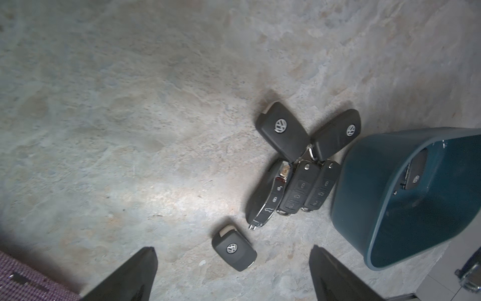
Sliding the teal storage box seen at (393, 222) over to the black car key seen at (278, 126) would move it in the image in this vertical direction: up.
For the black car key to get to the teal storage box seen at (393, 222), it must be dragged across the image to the right.
